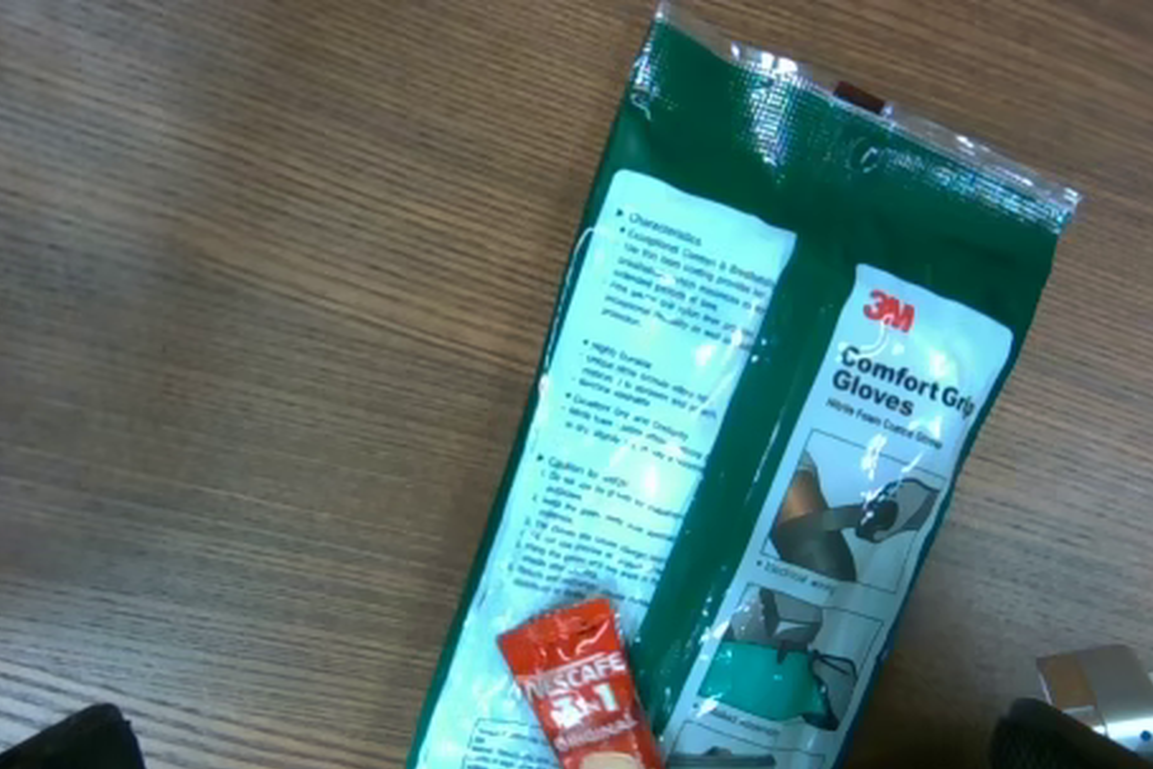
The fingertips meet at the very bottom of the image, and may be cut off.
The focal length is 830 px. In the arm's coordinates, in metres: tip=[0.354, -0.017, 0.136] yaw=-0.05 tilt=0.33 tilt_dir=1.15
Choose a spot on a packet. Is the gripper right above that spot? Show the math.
Packet: pixel (559, 648)
Spot straight below the gripper: (505, 508)
Gap right in the picture ≈ 0.015 m
Gap up in the picture ≈ -0.039 m
Picture right, in the arm's axes = (cos(yaw), sin(yaw)) = (cos(-0.05), sin(-0.05)) = (0.999, -0.050)
Picture up, in the arm's axes = (-sin(yaw), cos(yaw)) = (0.050, 0.999)
Move = gap right × picture right + gap up × picture up = 0.015 × (0.999, -0.050) + (-0.039) × (0.050, 0.999) = (0.013, -0.040) m
New position = tip + move = (0.354, -0.017) + (0.013, -0.040) = (0.367, -0.057) m
Distance to move = √(0.013² + (-0.040)²) = 0.042 m
Lined up (within 0.02 m)? 0.042 ≥ 0.02, so no
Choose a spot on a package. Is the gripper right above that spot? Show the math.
Package: pixel (813, 255)
Spot straight below the gripper: (505, 508)
Gap right in the picture ≈ 0.084 m
Gap up in the picture ≈ 0.070 m
Picture right, in the arm's axes = (cos(yaw), sin(yaw)) = (cos(-0.05), sin(-0.05)) = (0.999, -0.050)
Picture up, in the arm's axes = (-sin(yaw), cos(yaw)) = (0.050, 0.999)
Move = gap right × picture right + gap up × picture up = 0.084 × (0.999, -0.050) + 0.070 × (0.050, 0.999) = (0.087, 0.066) m
New position = tip + move = (0.354, -0.017) + (0.087, 0.066) = (0.441, 0.049) m
Distance to move = √(0.087² + 0.066²) = 0.109 m
Lined up (within 0.02 m)? 0.109 ≥ 0.02, so no
